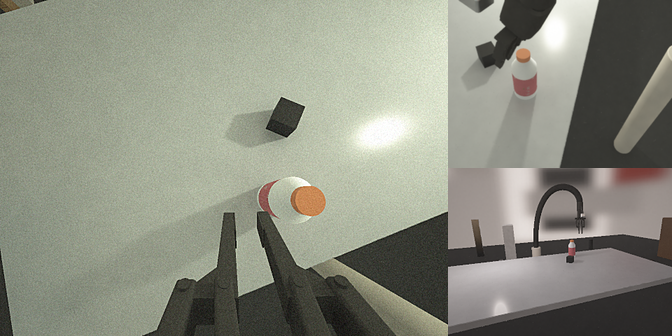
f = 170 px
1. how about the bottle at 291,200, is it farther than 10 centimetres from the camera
yes
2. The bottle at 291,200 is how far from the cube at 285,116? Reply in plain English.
Somewhere around 15.9 centimetres.
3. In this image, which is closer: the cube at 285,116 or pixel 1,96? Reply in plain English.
That would be the cube at 285,116.
